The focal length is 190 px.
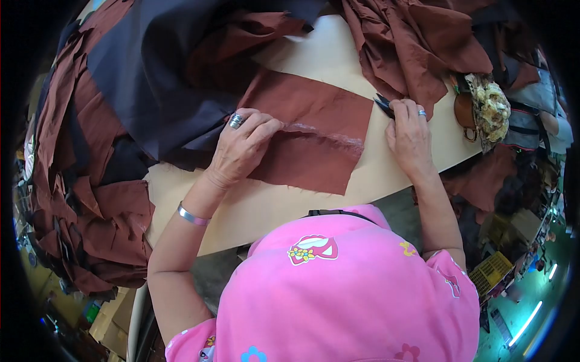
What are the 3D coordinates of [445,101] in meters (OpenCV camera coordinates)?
(0.286, -0.171, 0.239)

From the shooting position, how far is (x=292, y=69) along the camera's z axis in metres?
0.224

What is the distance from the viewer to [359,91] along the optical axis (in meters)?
0.238

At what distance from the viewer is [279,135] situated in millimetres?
253

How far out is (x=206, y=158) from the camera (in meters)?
0.241

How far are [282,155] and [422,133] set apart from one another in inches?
8.19

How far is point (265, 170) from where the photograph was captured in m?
0.281

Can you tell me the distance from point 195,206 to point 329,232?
0.186 m

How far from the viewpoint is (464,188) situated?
408 mm

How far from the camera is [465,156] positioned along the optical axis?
290 mm

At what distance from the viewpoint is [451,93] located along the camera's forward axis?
232 mm

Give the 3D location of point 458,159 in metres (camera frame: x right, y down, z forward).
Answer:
(0.363, -0.068, 0.293)

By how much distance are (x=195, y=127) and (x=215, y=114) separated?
0.112 feet

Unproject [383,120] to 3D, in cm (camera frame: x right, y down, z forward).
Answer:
(13.9, -11.1, 25.7)

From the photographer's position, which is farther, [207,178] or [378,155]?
[378,155]

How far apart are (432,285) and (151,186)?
0.475 metres

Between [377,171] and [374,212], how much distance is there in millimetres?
77

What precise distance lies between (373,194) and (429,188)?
0.356ft

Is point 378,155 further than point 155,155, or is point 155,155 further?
point 378,155

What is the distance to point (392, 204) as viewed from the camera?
3.938ft
